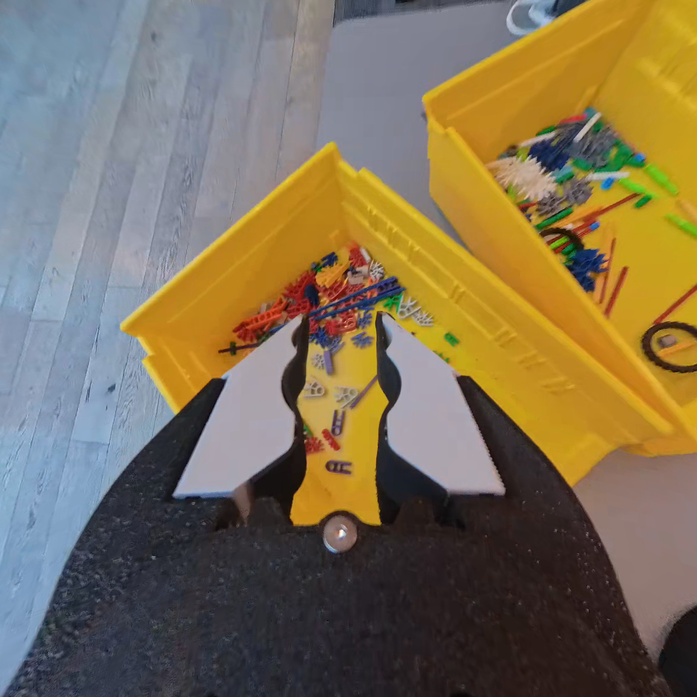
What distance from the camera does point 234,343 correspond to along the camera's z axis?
30.3 cm

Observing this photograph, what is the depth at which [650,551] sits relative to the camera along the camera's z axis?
22.6 cm

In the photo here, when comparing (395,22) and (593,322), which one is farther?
(395,22)

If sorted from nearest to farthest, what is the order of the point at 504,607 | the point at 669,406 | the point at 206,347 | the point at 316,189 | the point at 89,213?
the point at 504,607 → the point at 669,406 → the point at 316,189 → the point at 206,347 → the point at 89,213

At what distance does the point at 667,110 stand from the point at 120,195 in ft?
5.496

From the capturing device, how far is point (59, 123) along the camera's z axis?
140.7 cm

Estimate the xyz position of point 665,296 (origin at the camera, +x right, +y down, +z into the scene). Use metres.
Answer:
(0.277, -0.046, 0.256)

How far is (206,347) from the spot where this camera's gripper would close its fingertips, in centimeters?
19.5

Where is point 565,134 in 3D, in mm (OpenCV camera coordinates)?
(219, -215, 294)

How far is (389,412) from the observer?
0.082 meters

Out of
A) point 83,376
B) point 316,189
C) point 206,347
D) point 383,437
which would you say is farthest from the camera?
point 83,376

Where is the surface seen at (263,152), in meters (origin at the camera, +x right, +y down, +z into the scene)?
(-0.347, -0.801, 1.196)

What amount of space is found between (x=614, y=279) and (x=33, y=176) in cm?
215.4

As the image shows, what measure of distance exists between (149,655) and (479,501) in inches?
2.34

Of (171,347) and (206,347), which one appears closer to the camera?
(171,347)

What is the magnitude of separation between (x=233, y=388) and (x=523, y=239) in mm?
205

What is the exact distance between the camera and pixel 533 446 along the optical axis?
0.073 meters

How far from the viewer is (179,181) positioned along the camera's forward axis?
1.229 m

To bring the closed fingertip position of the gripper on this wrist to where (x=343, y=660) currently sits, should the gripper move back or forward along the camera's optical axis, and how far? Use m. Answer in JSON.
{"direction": "back", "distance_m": 0.114}

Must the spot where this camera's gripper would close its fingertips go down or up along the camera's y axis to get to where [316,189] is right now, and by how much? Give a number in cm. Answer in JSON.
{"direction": "up", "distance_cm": 11.6}

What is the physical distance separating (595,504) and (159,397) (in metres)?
1.196

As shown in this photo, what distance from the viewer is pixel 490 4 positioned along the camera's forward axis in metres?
0.350

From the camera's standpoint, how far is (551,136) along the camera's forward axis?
29.7cm

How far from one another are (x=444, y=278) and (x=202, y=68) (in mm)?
1825

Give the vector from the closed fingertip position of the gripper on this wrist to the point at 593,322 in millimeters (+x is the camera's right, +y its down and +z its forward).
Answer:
(147, -1, 23)

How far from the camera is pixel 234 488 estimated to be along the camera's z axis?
63 millimetres
